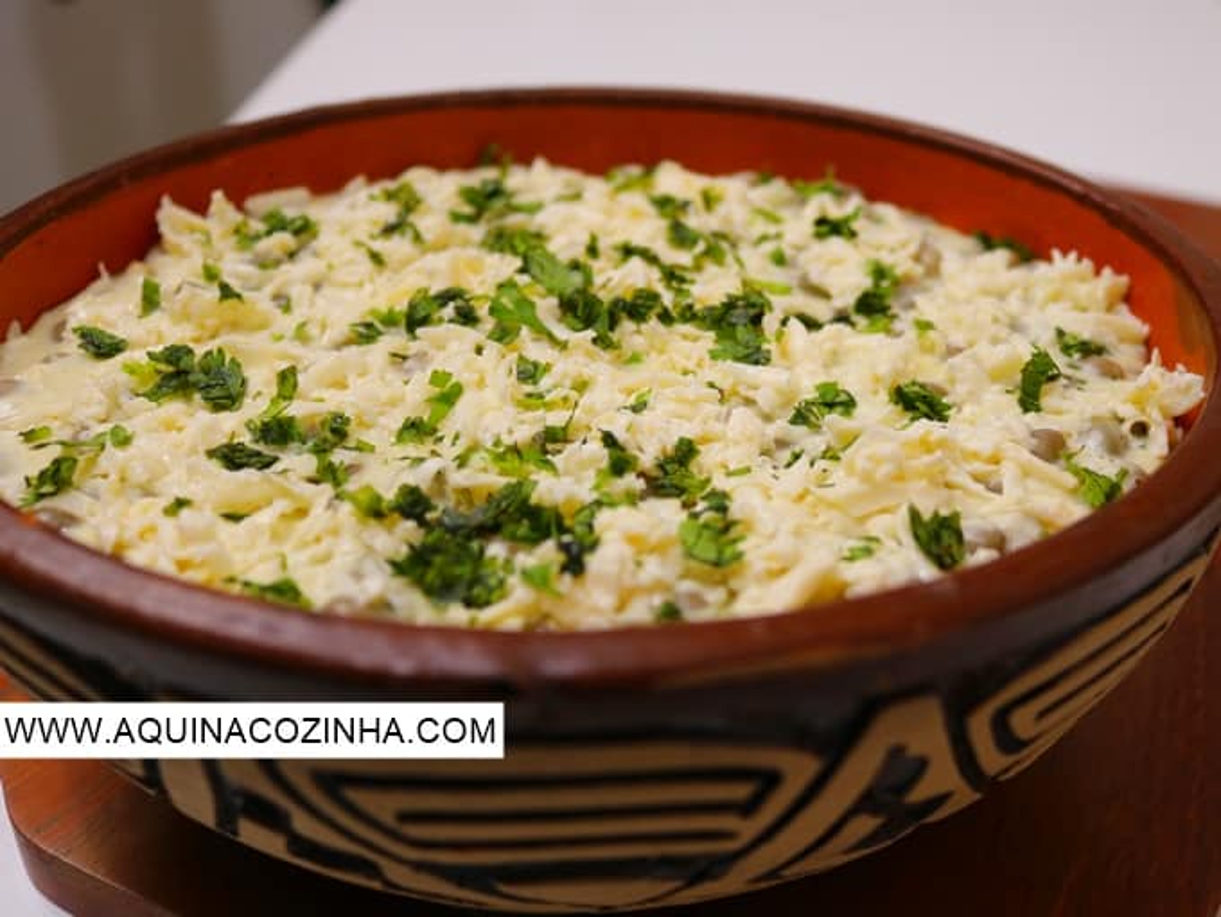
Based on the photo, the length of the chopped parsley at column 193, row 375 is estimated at one inch.
